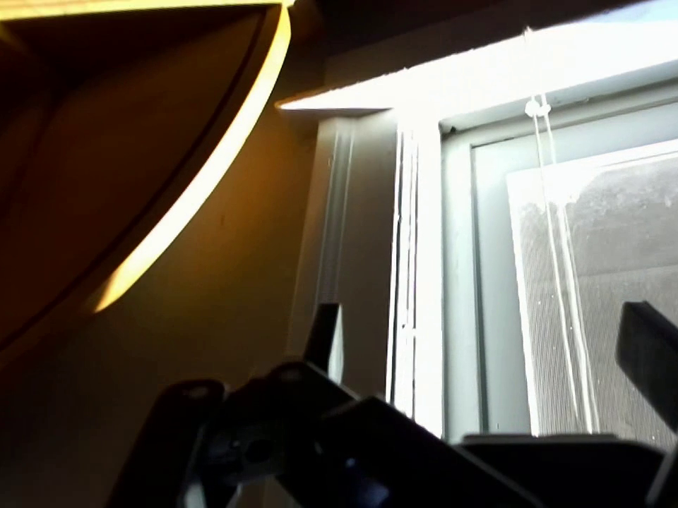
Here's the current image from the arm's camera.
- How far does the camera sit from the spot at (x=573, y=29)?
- That's 389mm.
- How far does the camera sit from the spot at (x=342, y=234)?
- That's 425mm.
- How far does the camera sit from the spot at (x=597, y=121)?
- That's 435mm.
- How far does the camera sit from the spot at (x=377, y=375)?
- That's 351mm.
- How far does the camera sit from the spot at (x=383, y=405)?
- That's 96mm.
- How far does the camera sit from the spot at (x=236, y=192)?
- That's 505mm.
